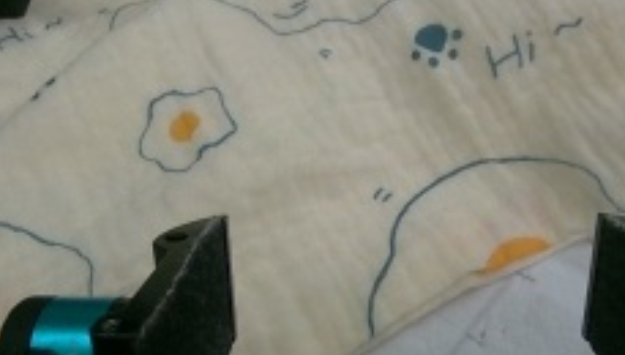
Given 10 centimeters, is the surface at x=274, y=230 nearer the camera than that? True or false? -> false
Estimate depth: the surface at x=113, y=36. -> About 18.6 centimeters.
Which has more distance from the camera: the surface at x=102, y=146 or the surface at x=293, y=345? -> Probably the surface at x=102, y=146.
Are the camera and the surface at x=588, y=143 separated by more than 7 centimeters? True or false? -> true
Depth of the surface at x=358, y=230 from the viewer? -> Looks like 16.8 centimeters.
